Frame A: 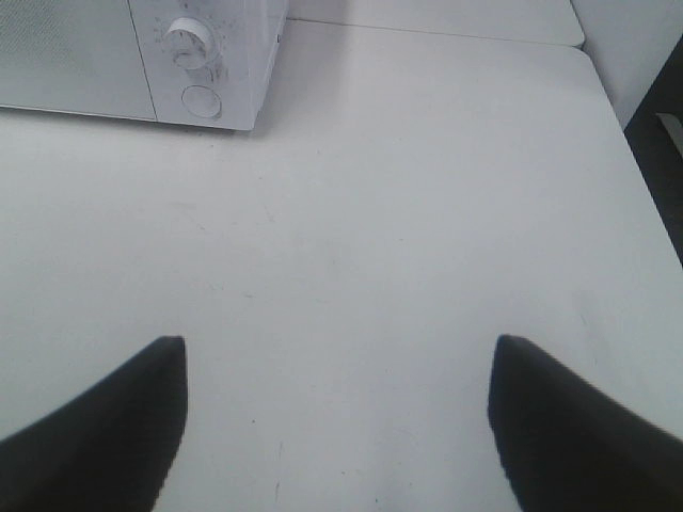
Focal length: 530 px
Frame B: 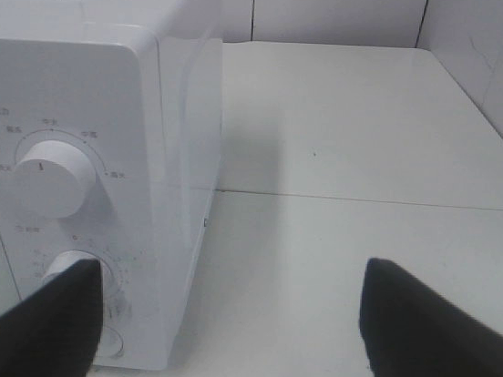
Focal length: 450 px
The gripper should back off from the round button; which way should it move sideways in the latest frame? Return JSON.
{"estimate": "right"}
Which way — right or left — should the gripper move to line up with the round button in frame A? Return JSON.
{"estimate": "left"}
